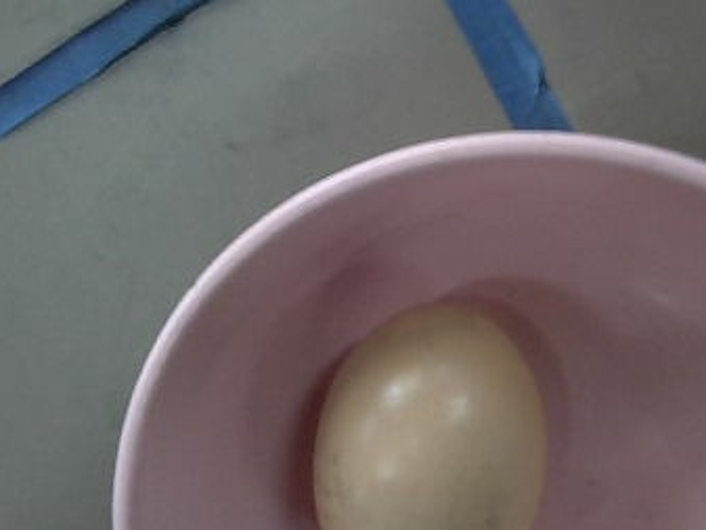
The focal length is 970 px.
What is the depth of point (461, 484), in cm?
16.9
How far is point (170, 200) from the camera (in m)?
0.209
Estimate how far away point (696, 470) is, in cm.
18.8
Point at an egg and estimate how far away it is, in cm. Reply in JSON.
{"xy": [430, 436], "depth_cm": 17.0}
